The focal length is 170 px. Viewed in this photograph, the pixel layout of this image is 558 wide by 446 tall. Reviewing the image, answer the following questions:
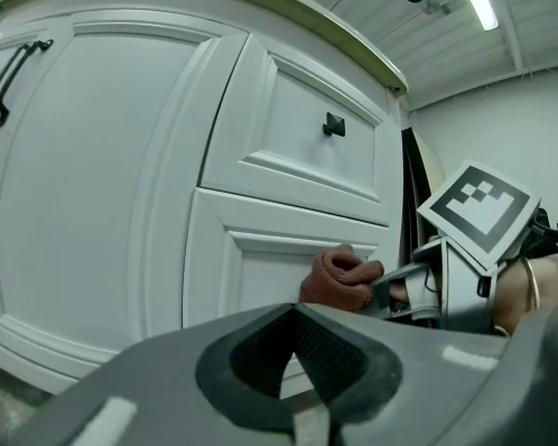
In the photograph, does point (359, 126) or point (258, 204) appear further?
point (359, 126)

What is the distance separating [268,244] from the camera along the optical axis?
0.560 feet

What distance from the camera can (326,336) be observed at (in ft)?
0.240

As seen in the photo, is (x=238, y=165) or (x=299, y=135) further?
(x=299, y=135)

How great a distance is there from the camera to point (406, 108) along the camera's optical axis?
193.1cm

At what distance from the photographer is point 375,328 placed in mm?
66

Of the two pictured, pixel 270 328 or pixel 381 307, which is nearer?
pixel 270 328

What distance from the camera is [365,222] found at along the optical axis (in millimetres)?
241

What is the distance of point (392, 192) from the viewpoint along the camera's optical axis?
270 mm

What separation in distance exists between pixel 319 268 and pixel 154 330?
0.543ft

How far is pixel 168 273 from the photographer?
0.133 meters

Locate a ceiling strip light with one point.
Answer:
[480, 1]

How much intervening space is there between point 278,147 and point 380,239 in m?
0.216

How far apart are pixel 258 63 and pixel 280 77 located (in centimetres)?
3.4

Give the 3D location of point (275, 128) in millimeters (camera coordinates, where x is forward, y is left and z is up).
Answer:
(179, 5, 109)

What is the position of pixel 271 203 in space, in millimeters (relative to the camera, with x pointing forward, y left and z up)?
(171, 8, 20)

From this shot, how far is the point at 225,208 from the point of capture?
0.152 metres

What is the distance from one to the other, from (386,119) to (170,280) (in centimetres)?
42.3
